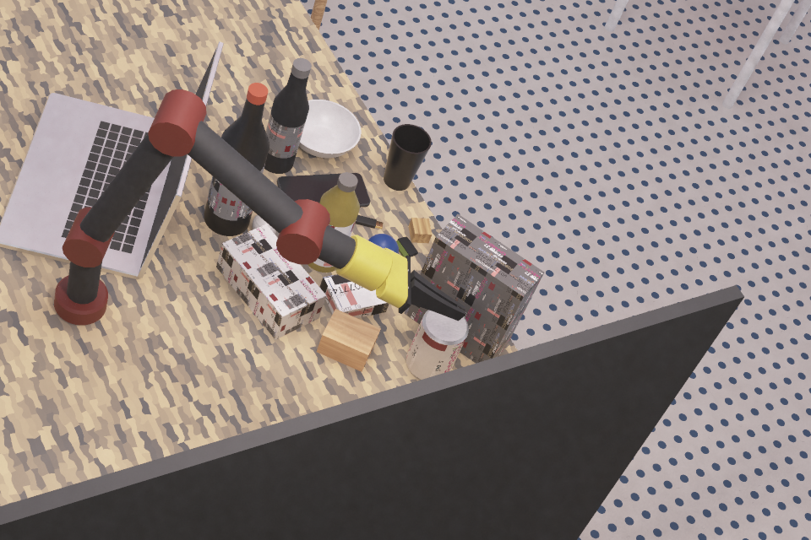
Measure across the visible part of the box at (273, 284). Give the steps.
Physical size ~ 17.8 cm
Endpoints: (235, 237), (306, 324)
Apparent size = sqrt((306 - 235)**2 + (324 - 237)**2) = 112 px
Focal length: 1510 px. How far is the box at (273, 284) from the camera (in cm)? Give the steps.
Depth = focal length * physical size / apparent size = 1510 * 17.8 / 112 = 240.0 cm
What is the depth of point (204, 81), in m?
2.409
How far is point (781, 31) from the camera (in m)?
4.266
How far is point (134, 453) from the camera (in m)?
2.164
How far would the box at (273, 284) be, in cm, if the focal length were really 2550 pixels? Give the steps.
Depth = focal length * physical size / apparent size = 2550 * 17.8 / 112 = 405.3 cm
